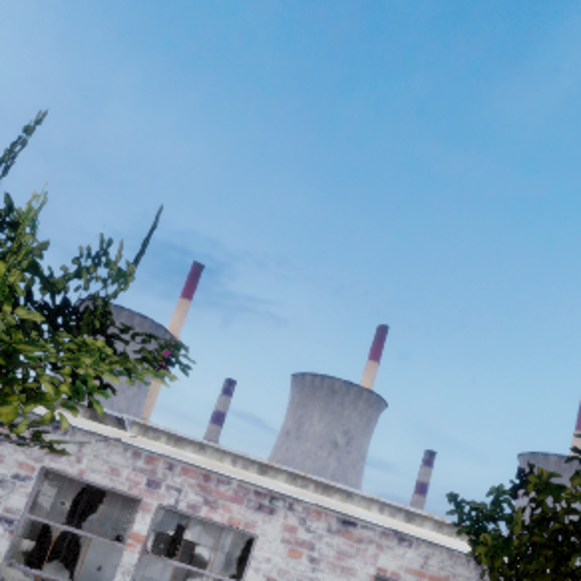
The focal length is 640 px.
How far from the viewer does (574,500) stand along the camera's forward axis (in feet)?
15.4

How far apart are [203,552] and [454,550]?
23.0 metres

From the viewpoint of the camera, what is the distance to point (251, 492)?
33.3 feet

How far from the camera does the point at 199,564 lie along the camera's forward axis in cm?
2975

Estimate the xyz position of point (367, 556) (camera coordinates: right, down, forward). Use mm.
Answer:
(1260, 4460, 9987)

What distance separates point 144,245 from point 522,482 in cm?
594

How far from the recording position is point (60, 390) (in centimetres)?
509

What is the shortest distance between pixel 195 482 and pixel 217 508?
0.56 metres

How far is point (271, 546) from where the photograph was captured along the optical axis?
988cm

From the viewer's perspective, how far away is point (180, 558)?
29.8 meters

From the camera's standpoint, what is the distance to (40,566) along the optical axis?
17.3 metres

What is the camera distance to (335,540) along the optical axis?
10.0 m

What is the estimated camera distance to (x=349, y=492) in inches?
1254

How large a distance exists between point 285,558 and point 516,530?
223 inches

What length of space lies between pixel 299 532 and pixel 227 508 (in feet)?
4.08

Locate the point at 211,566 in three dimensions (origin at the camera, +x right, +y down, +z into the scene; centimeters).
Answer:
(-390, 1385, 2977)

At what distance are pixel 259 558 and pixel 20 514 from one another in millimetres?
3862

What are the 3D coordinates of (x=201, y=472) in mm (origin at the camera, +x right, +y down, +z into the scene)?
(-1470, 3105, 10184)

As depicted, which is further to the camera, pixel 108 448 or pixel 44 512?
pixel 44 512
